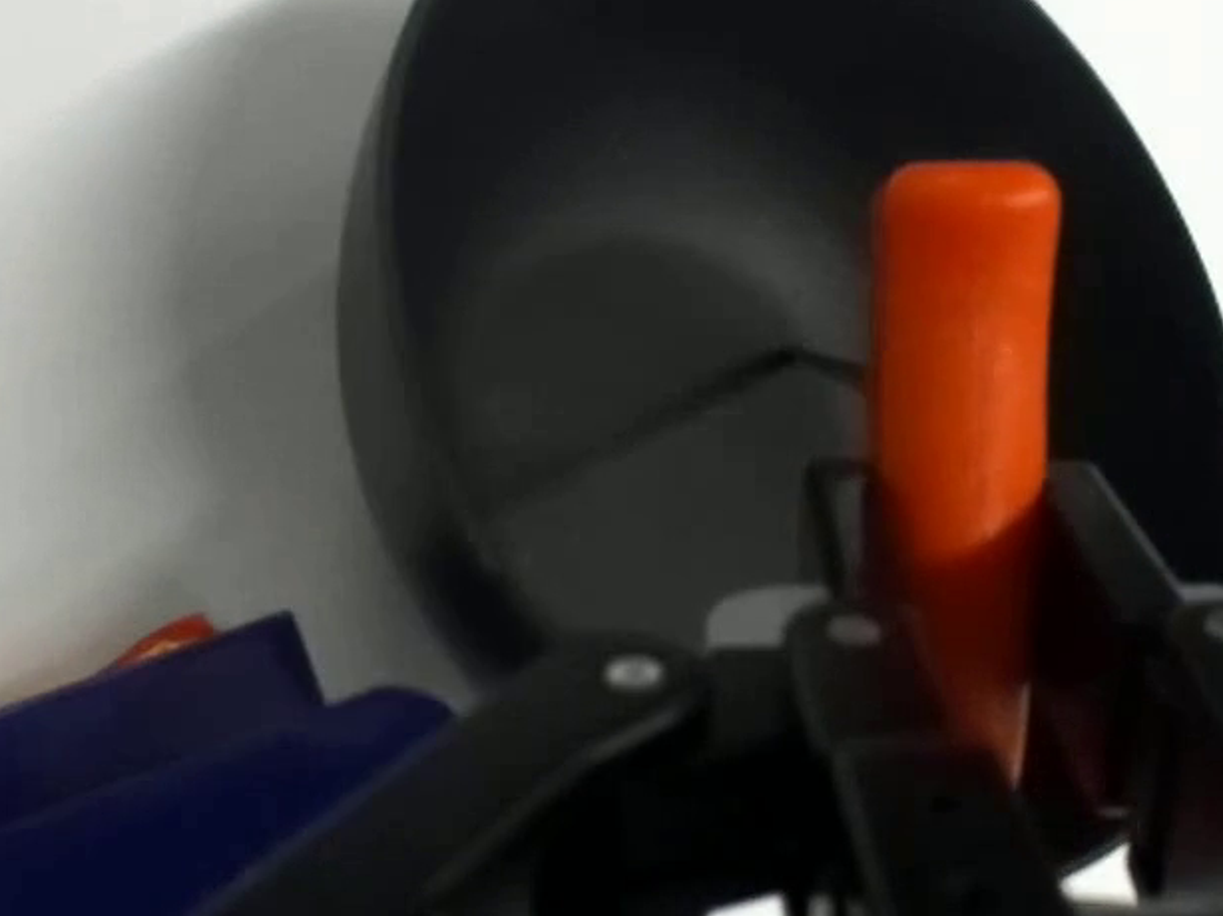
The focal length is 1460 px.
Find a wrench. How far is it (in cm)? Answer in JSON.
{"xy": [967, 309], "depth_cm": 14.6}
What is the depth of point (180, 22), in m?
0.248
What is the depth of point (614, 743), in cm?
10.8
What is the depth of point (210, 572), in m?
0.226
